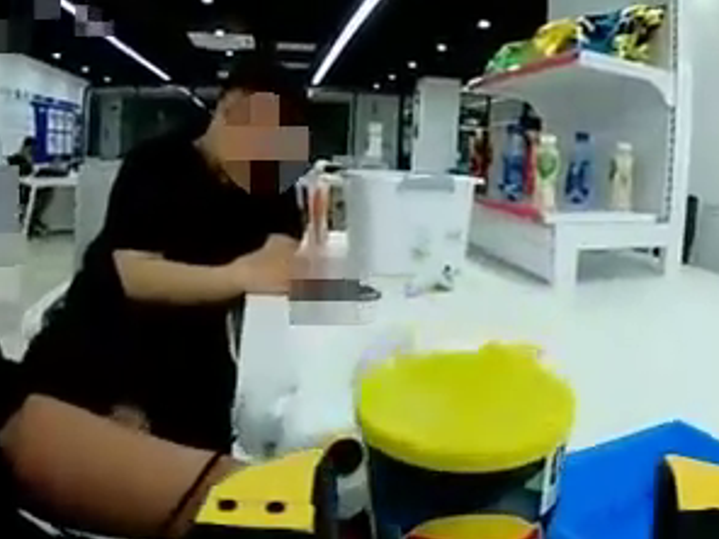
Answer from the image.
### Give me the range from the camera to point 683,100. I need it in meters.
1.04 metres

### What's the distance from my viewpoint to point 559,200, in meters?
1.42 metres

### Which is further off, point 511,132 or point 542,71?
point 511,132

### How far away does point 282,44 sit from the point where this was shot, in meters?
6.22 metres

### Depth to point 248,40, please. I need it in meters.
6.18 metres

### Tell me the distance from the camera to point 535,532. I need it in meters.
0.14 metres

